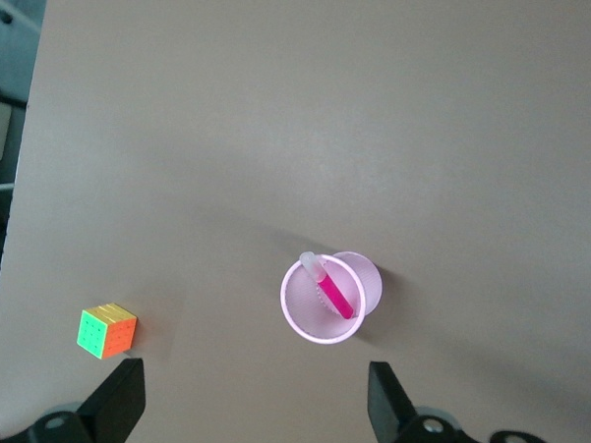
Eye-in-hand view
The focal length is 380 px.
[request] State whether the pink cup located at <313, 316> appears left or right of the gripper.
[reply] right
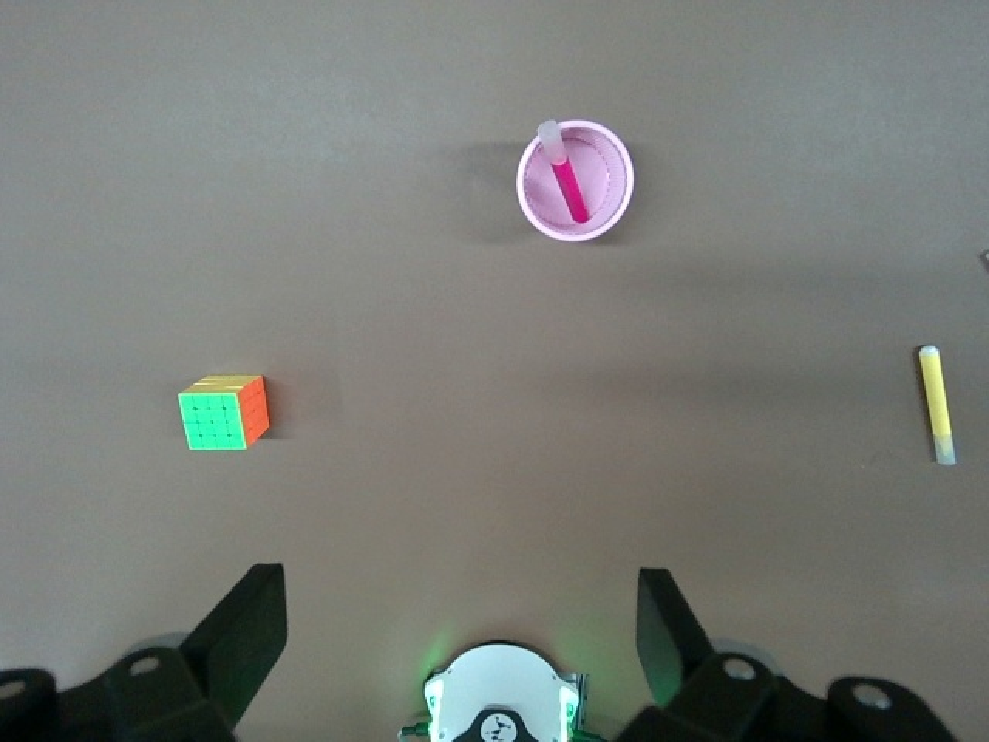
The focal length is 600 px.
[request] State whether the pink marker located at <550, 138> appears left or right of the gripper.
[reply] right
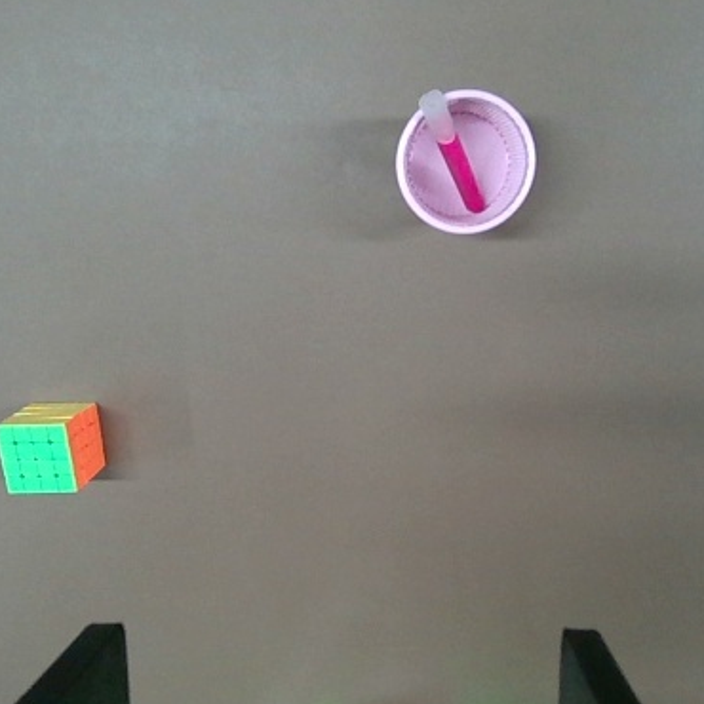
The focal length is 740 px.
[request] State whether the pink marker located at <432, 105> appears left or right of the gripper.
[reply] right
